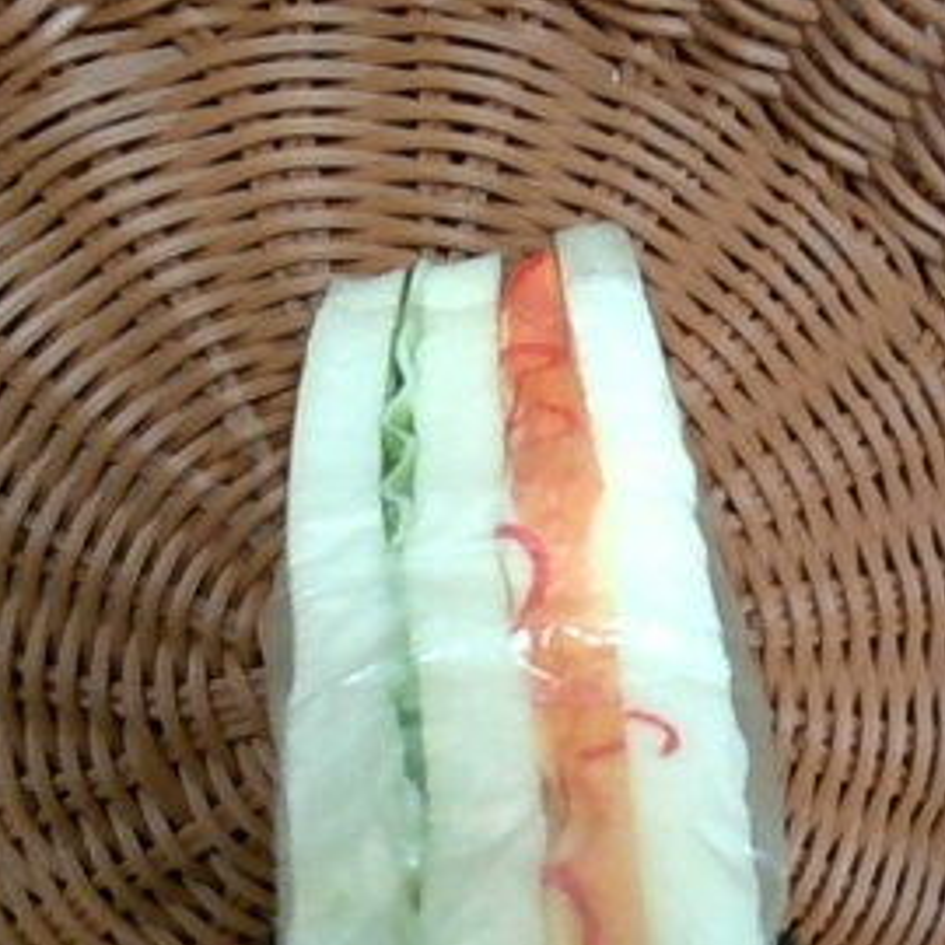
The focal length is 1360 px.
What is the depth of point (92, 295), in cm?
21.0
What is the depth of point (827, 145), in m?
0.219
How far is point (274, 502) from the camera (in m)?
0.217
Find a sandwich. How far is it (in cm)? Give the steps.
Position in the image: (519, 834)
Edge pixels: (282, 803), (779, 819)
Apparent size = √((779 − 282)² + (819 − 803)²) = 497 px
Physical size ≈ 5.2 cm
Distance = focal length × physical size ÷ apparent size = 1360 × 5.2 ÷ 497 = 14.2 cm
